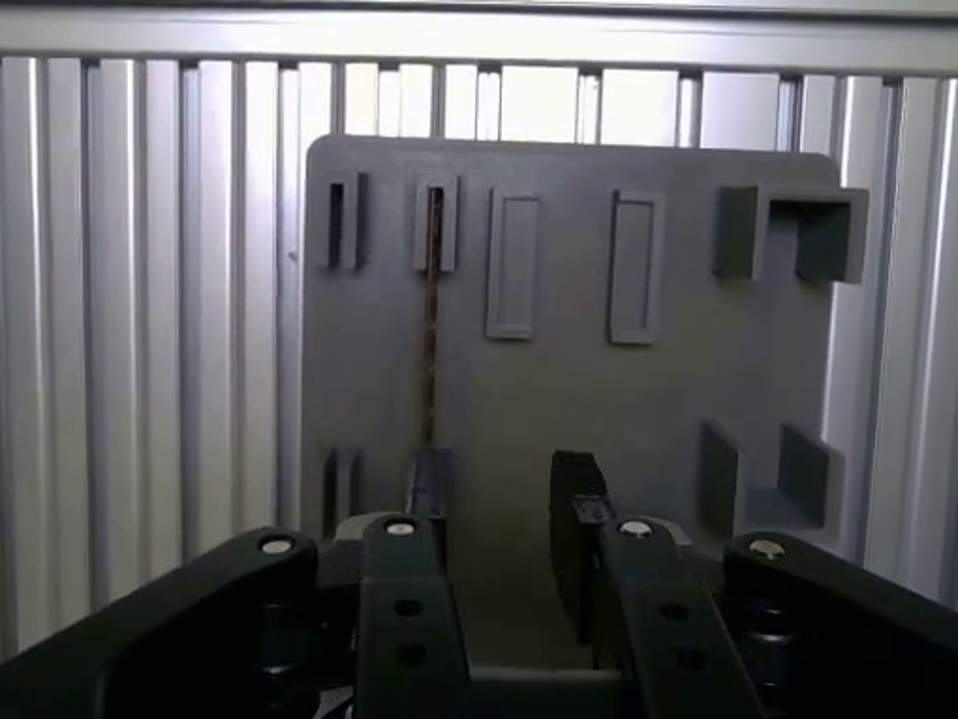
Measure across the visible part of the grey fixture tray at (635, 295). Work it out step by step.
Real span ≈ 20.6 cm
Opposite edges: (303, 395), (819, 413)
Apparent span = sqrt((819 - 303)^2 + (413 - 395)^2) = 516 px
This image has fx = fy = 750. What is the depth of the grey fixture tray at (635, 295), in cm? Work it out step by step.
Distance from the camera = focal length * real span / apparent span = 750 * 20.6 / 516 = 29.9 cm
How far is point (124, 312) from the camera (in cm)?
30.2
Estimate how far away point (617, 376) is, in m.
0.292
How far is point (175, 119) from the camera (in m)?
0.295
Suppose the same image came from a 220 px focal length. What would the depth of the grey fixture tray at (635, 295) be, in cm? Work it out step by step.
Distance from the camera = focal length * real span / apparent span = 220 * 20.6 / 516 = 8.8 cm
